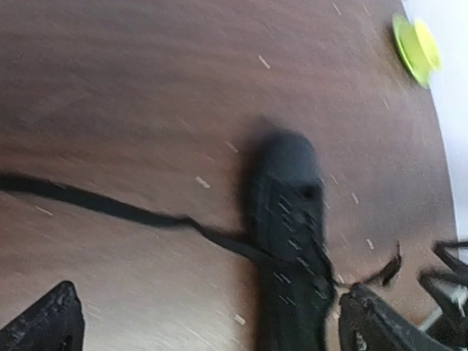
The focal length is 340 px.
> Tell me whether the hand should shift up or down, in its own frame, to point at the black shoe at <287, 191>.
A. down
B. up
A
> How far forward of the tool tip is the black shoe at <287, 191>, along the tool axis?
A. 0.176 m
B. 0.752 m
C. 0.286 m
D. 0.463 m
A
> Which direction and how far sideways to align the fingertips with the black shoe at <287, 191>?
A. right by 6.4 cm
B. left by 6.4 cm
A
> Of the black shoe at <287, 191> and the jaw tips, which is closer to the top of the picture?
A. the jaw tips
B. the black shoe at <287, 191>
B
